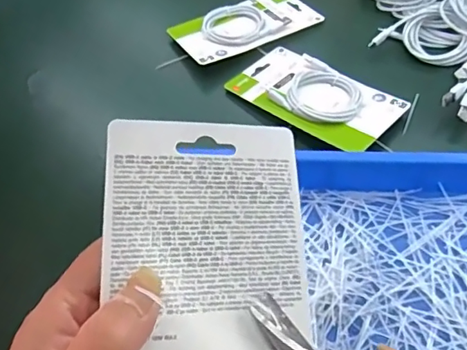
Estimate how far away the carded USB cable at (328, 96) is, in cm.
55.0
